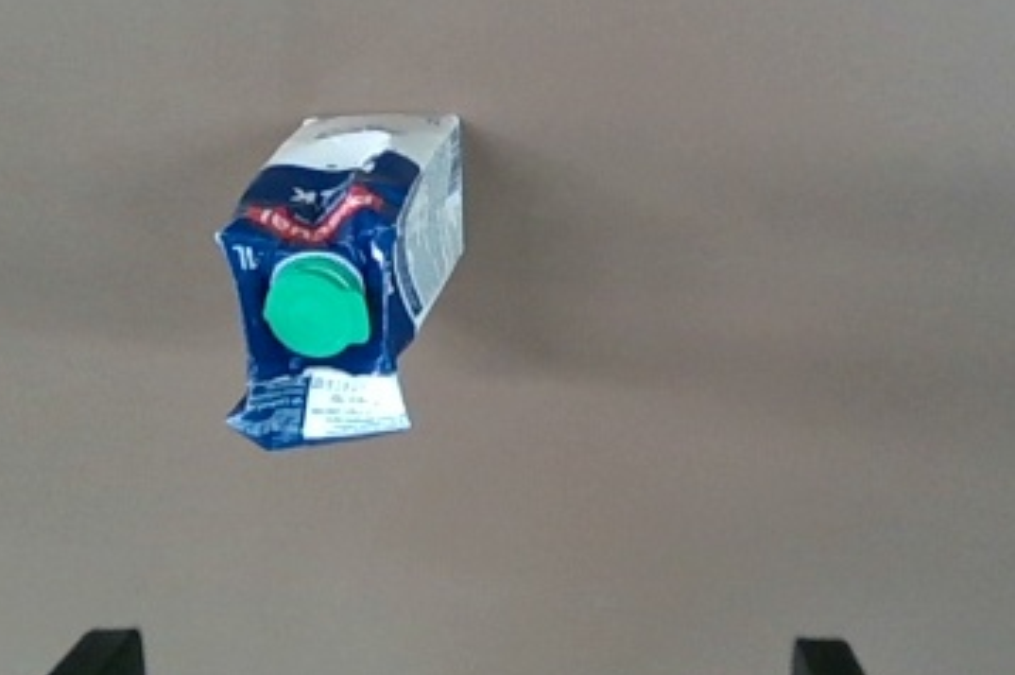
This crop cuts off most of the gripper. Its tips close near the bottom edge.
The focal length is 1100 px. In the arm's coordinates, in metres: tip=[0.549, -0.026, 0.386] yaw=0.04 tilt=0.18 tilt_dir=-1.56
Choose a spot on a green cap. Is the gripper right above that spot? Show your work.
Green cap: at (313, 310)
Where the gripper would land: (523, 156)
Error right in the image ≈ -0.064 m
Error up in the image ≈ -0.010 m
Image right, in the arm's axes = (cos(yaw), sin(yaw)) = (cos(0.04), sin(0.04)) = (0.999, 0.040)
Image up, in the arm's axes = (-sin(yaw), cos(yaw)) = (-0.040, 0.999)
Move = error right × image right + error up × image up = -0.064 × (0.999, 0.040) + (-0.010) × (-0.040, 0.999) = (-0.064, -0.013) m
New position = tip + move = (0.549, -0.026) + (-0.064, -0.013) = (0.485, -0.039) m
Length of the move = √((-0.064)² + (-0.013)²) = 0.065 m
Lined up (within 0.02 m)? 0.065 ≥ 0.02, so no
